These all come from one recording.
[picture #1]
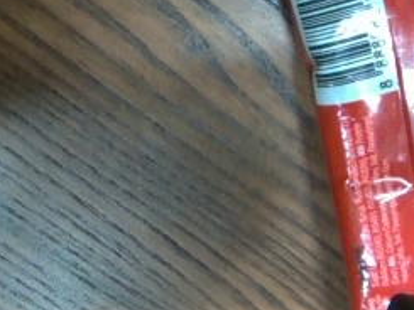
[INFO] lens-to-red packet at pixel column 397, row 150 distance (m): 0.122
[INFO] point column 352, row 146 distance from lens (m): 0.121
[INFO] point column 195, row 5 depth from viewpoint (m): 0.114
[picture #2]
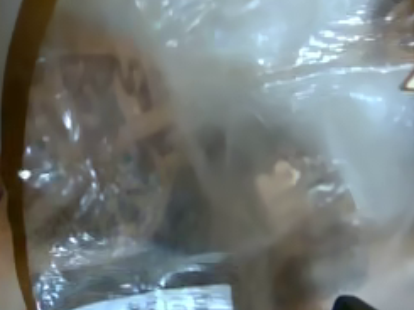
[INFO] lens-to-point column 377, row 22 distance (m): 0.112
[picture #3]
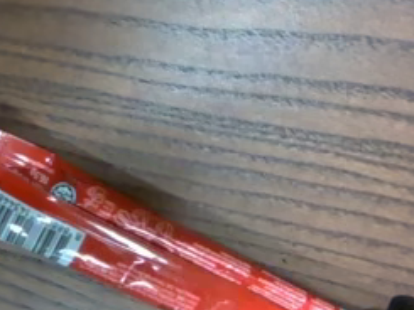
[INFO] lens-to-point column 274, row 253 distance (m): 0.192
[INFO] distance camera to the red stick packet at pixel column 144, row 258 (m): 0.173
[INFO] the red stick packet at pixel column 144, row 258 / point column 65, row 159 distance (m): 0.040
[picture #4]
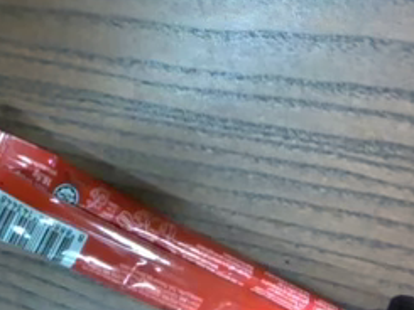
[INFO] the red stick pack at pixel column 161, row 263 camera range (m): 0.174
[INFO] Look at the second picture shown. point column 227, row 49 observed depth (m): 0.102
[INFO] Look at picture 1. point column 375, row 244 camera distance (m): 0.128
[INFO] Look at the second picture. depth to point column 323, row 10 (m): 0.109
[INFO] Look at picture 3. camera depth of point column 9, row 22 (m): 0.156
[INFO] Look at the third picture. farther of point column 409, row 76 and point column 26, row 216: point column 409, row 76
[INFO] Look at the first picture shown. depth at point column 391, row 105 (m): 0.118
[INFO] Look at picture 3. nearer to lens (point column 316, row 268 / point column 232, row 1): point column 232, row 1
